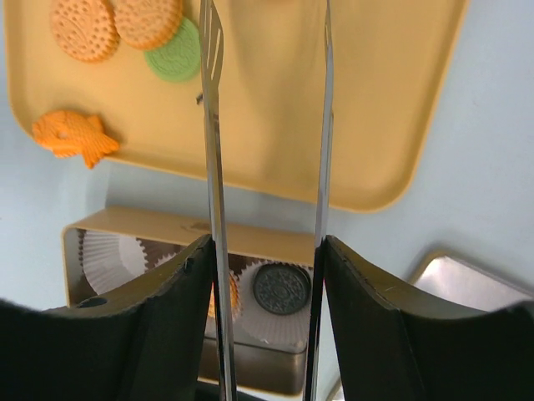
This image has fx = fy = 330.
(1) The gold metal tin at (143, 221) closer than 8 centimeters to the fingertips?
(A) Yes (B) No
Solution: B
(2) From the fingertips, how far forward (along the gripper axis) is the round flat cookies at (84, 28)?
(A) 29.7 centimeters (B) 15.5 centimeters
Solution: B
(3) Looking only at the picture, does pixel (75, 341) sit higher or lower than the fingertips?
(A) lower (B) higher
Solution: A
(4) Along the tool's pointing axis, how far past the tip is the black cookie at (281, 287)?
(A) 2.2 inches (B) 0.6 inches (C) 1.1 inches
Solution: C
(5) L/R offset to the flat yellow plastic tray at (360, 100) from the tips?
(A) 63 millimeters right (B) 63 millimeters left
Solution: A
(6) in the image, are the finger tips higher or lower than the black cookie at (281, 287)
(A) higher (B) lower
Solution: A
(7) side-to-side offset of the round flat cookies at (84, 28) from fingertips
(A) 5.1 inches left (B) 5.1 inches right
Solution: A
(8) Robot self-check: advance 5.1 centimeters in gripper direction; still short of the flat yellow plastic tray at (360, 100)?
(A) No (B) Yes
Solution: B
